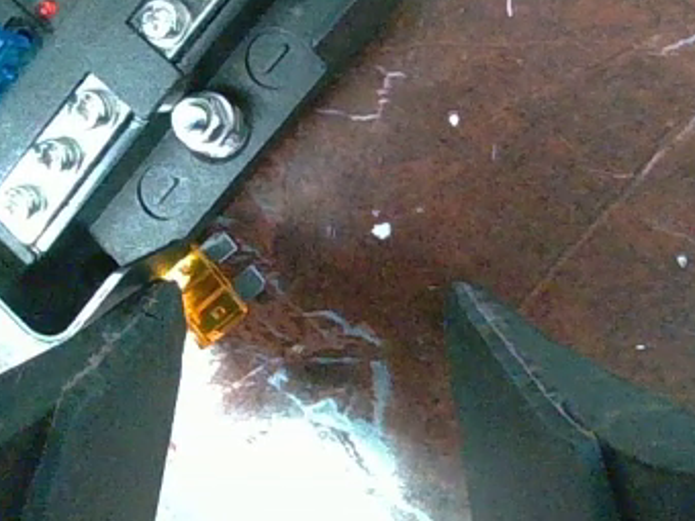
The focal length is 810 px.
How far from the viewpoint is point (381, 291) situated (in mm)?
155

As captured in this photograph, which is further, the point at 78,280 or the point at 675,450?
the point at 78,280

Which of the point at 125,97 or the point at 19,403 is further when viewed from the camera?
the point at 125,97

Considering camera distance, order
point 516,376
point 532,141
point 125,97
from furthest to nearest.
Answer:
point 532,141
point 125,97
point 516,376

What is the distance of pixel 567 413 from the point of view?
87mm

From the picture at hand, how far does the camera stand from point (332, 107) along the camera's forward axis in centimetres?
14.9

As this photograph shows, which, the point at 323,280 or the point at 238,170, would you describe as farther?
the point at 323,280

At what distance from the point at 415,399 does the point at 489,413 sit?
0.043m

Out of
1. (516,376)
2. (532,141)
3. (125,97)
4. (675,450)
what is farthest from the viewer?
(532,141)

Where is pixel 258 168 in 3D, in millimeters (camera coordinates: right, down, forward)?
(-17, -18, 153)

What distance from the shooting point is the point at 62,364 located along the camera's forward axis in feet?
0.329

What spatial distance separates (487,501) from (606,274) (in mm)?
52

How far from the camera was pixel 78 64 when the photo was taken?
12.4 cm

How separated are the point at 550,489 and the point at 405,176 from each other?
7.5 centimetres

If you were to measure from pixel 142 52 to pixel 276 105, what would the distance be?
2.3 cm

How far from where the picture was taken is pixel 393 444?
0.528 feet

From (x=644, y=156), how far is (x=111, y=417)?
10.1cm

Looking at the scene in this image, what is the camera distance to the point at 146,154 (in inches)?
5.22

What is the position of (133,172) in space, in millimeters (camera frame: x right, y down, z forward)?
(-36, -15, 134)

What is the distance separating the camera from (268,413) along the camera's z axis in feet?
0.534

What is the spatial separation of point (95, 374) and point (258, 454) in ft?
0.239

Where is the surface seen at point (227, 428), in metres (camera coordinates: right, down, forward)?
(-0.024, 0.034, 0.164)

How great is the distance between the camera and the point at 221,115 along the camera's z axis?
128 millimetres
